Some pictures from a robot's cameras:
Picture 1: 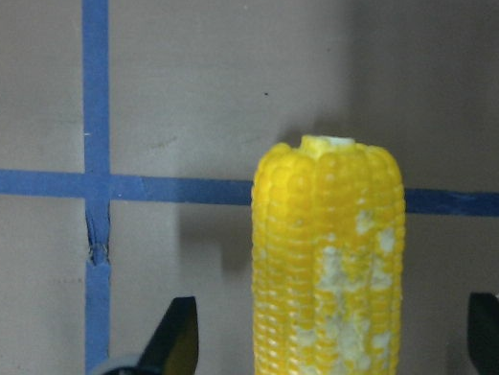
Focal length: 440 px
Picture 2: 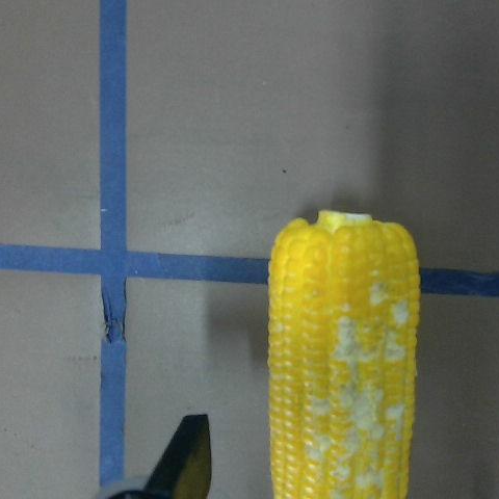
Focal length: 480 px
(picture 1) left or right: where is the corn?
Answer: Right.
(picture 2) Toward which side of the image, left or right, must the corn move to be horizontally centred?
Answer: Left.
